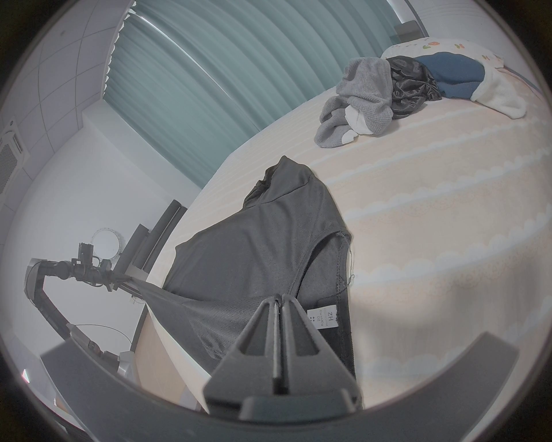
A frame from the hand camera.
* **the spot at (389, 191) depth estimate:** 14.9cm
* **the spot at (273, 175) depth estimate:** 36.0cm
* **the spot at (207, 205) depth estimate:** 66.1cm
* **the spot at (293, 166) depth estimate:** 31.1cm
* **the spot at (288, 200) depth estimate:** 25.8cm
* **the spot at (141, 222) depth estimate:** 174.1cm
